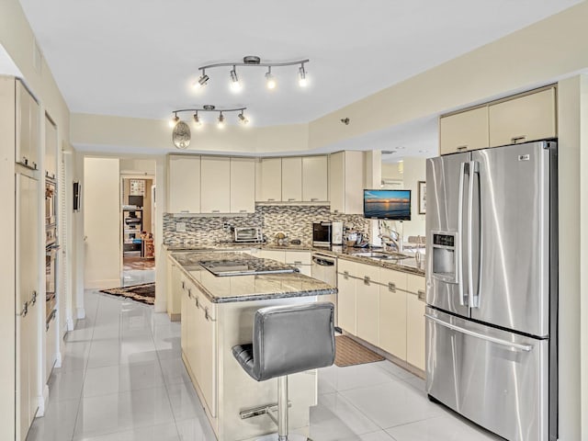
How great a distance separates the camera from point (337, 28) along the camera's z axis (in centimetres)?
274

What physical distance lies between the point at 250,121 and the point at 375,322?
9.51 ft

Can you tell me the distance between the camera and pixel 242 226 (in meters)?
6.53

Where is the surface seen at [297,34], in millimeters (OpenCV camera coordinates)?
(21, -1224, 2840)

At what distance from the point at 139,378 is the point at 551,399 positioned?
3109 mm

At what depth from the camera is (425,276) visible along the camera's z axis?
3.37 metres

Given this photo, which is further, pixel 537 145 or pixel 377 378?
pixel 377 378

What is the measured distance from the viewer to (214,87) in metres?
4.07

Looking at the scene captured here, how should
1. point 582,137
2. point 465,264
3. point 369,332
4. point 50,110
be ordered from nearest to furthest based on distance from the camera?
point 582,137 < point 465,264 < point 50,110 < point 369,332

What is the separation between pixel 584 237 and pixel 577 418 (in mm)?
1021

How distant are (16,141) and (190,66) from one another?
149 centimetres

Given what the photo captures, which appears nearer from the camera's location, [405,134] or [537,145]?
[537,145]

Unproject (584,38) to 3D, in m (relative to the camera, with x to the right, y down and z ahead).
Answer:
(1.59, -1.00, 2.36)

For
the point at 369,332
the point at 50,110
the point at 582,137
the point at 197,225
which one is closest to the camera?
the point at 582,137

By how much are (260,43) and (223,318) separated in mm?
1875

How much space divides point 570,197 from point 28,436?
3620 millimetres

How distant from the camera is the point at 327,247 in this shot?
5.67 m

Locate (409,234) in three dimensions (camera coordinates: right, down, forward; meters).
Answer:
(2.00, 0.25, 7.49)

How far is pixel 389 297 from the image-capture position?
160 inches

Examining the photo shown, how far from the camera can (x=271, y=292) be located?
2645 mm

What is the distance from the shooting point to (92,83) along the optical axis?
3.96 meters

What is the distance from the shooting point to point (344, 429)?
9.50 ft

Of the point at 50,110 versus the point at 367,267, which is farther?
the point at 367,267
